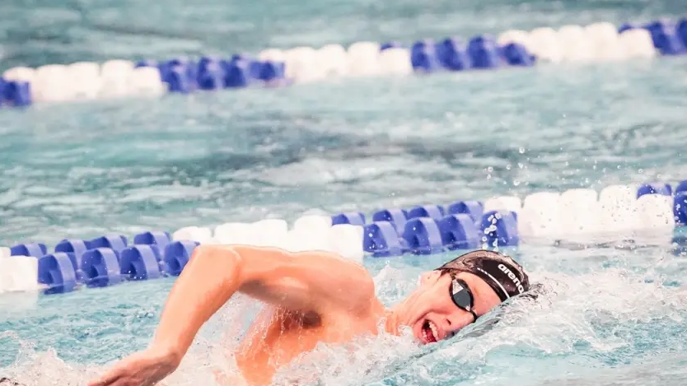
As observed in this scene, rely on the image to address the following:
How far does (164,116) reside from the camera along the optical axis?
15.7 metres

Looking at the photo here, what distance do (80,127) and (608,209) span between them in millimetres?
4526

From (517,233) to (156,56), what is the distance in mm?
6574

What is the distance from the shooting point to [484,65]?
17.3m

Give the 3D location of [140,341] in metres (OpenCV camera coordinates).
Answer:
(-0.70, 0.51, 9.11)

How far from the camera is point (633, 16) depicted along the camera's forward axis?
18.7 meters

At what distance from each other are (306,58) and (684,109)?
3382mm

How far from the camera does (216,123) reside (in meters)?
15.3

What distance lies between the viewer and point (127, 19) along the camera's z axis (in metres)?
19.9

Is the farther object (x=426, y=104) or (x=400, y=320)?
(x=426, y=104)

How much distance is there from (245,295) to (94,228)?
5239mm

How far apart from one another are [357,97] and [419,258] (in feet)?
16.9

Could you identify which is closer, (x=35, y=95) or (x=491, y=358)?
(x=491, y=358)

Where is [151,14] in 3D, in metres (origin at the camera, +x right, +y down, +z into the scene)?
(-1.46, -1.35, 20.12)

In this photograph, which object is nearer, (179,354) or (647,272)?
(179,354)

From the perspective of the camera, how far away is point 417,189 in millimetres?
12765

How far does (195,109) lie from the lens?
15988 millimetres

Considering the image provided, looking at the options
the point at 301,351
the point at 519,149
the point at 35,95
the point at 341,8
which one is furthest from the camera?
the point at 341,8

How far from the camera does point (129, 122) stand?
51.0ft

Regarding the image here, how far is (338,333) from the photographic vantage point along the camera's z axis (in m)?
7.01

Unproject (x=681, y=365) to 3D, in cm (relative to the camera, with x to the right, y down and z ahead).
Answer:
(100, 51, 783)

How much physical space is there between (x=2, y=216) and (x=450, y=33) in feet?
21.5

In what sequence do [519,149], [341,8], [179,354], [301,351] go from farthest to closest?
[341,8], [519,149], [301,351], [179,354]
